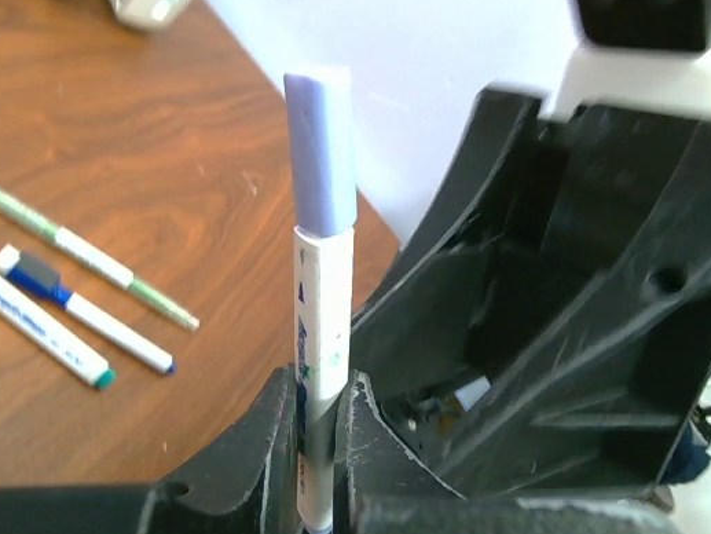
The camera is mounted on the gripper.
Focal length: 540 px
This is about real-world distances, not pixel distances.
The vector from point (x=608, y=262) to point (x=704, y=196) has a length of three centimetres.
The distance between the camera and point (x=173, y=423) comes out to thirty-one centimetres.
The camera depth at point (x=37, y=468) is twenty-four centimetres.
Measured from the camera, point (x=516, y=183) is seventeen centimetres away.
